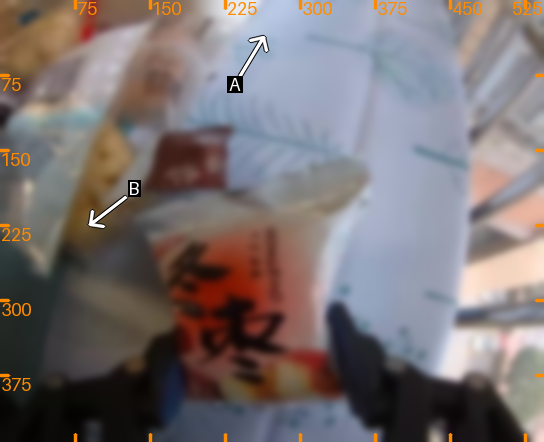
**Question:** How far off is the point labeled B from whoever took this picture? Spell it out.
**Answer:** one hundred twenty-nine millimetres

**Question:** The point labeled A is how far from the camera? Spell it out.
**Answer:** two hundred three millimetres

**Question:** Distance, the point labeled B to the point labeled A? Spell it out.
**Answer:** one hundred eighty-nine millimetres

